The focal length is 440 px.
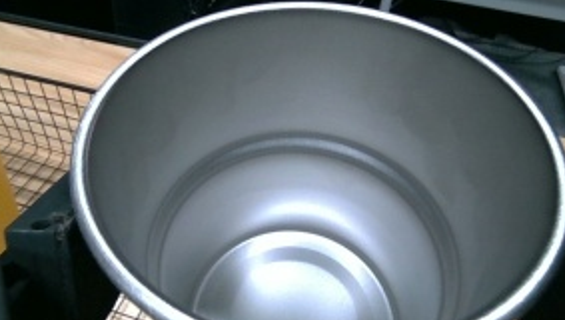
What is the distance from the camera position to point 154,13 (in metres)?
1.43

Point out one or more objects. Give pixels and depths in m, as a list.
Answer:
- silver cup (320, 209): 0.116 m

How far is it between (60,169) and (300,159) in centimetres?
27.6

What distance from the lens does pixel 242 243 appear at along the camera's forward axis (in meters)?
0.12

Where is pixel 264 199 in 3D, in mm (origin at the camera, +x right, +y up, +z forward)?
(-5, -10, 114)

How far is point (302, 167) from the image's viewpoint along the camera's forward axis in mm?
111

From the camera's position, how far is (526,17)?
182.2cm

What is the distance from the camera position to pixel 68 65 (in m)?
0.43

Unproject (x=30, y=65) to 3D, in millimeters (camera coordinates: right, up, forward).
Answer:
(-256, 97, 428)

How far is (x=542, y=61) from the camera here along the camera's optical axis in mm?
1795

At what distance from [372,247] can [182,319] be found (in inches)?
2.83

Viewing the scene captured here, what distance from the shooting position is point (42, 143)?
343 millimetres

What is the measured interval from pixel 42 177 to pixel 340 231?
0.917 feet

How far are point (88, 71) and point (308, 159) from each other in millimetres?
385

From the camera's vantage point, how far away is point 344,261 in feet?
0.38
